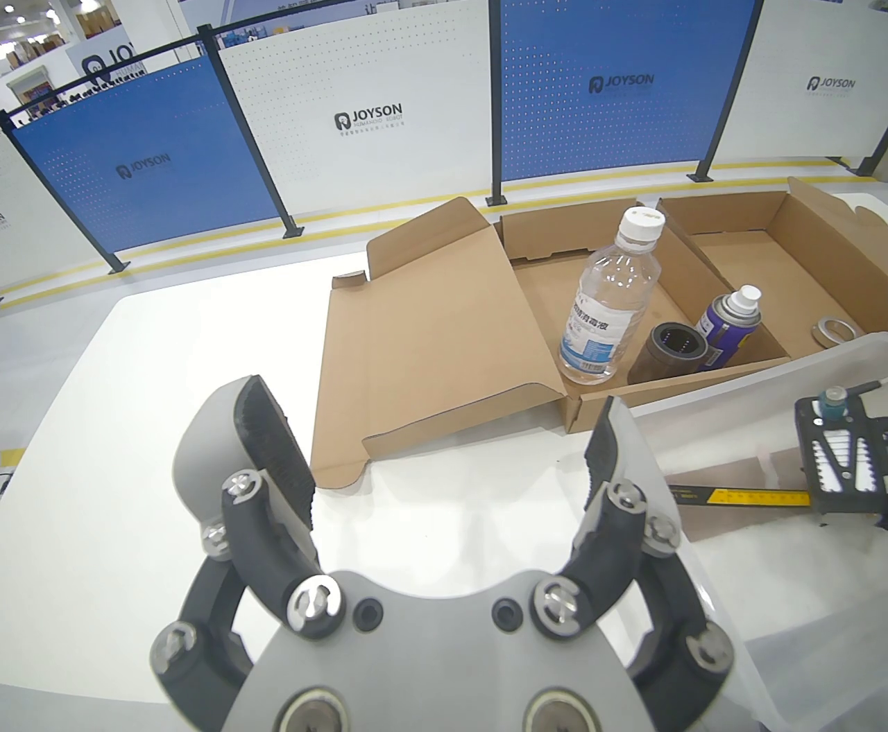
The span of the bottle at (618, 281) from edge to edge is 61 millimeters.
The true length of the bottle at (618, 281), not its pixel size, is 182 millimeters.
Seen from the camera, the cardboard box at (451, 334) lies at a depth of 389 millimeters.
Relative to the camera, the bottle at (618, 281) sits at a depth of 274 millimeters.
